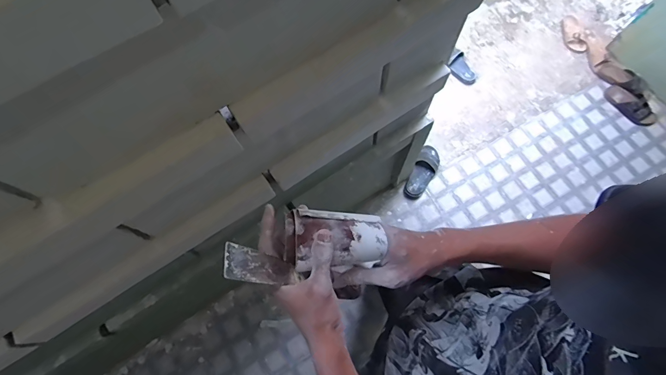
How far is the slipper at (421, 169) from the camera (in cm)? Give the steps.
Opposite edges: (434, 147), (410, 199)
Actual span across the view ≈ 27.8 cm
Apparent span = √((434 − 410)² + (199 − 147)²) = 57 px
Focal length ≈ 350 px
Distance from the camera = focal length × actual span ÷ apparent span = 350 × 27.8 ÷ 57 = 170.7 cm
